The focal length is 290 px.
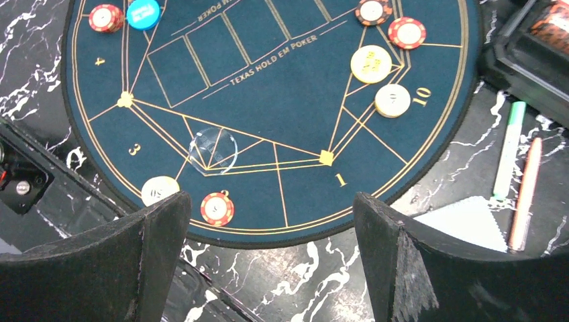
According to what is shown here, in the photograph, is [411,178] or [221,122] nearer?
[411,178]

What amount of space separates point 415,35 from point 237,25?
0.236 metres

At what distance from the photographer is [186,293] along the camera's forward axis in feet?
1.225

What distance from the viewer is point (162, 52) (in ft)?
1.345

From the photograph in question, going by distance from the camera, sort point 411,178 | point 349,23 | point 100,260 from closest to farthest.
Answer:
1. point 100,260
2. point 411,178
3. point 349,23

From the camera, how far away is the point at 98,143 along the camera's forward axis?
0.405 metres

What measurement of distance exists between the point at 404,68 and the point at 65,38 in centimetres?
49.1

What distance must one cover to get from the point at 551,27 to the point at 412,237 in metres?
0.397

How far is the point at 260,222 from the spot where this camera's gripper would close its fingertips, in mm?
228

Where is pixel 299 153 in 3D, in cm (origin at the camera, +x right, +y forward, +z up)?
(1.9, 37.2, 1.3)

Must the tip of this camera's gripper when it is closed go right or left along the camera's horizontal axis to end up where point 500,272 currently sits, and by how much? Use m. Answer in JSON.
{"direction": "right", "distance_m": 0.045}

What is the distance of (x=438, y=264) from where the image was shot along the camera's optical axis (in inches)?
2.71

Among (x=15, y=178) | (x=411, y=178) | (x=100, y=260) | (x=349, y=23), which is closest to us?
(x=100, y=260)

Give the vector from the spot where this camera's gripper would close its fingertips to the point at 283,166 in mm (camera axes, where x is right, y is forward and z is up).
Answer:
(6, 224, 15)

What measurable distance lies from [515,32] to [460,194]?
19.5 cm

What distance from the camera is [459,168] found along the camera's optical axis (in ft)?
1.168

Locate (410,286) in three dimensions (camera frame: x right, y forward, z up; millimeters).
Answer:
(36, 84, -36)

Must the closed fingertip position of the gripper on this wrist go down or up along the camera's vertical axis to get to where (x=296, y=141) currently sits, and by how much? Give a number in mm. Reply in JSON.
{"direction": "up", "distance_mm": 46}

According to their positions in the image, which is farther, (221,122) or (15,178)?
(15,178)

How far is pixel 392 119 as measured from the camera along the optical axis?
0.366 meters

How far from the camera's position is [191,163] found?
0.385 m

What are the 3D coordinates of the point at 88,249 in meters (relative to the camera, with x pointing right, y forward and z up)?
(-0.050, 0.073, -0.022)

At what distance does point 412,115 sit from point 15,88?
574mm

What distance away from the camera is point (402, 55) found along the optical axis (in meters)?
0.375

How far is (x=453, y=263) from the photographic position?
63mm

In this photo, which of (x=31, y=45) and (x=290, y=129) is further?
(x=31, y=45)

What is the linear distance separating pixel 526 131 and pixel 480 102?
63 millimetres
